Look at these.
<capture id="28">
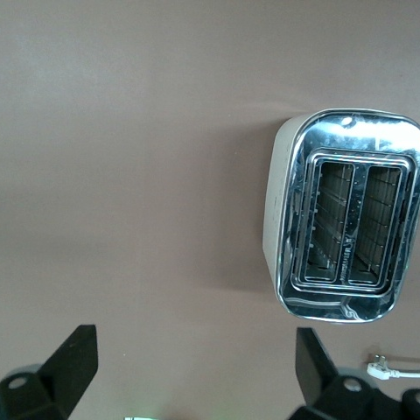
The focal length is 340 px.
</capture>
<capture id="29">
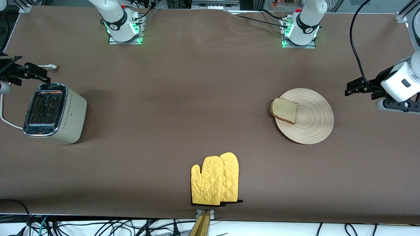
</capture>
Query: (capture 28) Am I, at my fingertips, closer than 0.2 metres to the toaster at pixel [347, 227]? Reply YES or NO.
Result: NO
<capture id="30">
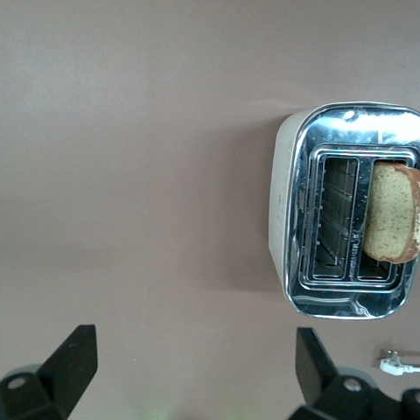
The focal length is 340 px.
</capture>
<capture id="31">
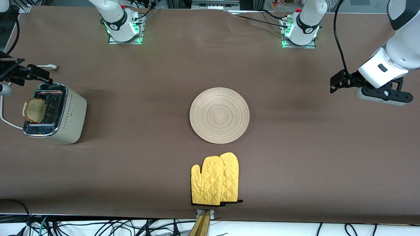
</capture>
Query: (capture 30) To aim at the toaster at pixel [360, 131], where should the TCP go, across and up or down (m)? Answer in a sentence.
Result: Aligning the claw with the toaster at pixel [360, 131] in the gripper's own frame takes 0.156 metres right and 0.120 metres up.
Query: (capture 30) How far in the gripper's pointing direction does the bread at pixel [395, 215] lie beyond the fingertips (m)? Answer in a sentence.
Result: Projected onto the approach axis, the distance from the fingertips to the bread at pixel [395, 215] comes to 0.188 metres.
